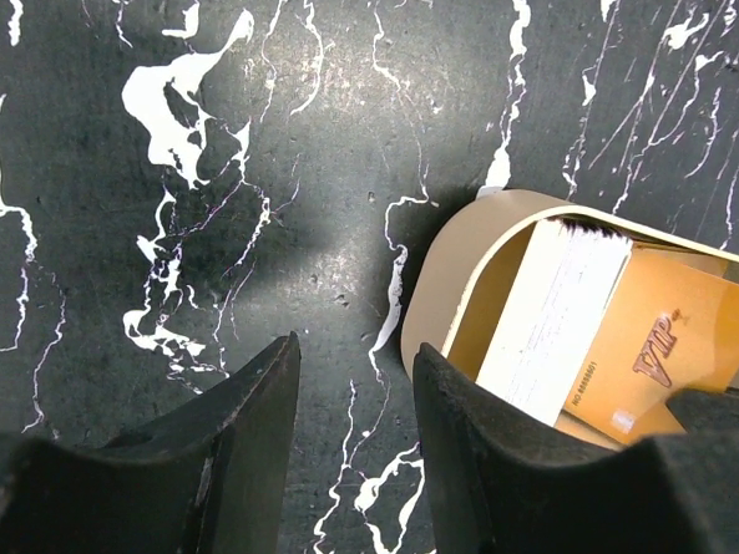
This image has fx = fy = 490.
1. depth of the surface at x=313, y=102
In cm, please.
17.0
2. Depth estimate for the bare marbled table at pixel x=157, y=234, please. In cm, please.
16.9
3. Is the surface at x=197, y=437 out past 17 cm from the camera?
no
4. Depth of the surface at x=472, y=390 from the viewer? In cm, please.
10.2
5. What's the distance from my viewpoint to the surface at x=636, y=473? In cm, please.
3.5
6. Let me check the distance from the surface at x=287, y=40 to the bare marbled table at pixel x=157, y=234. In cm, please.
7.9
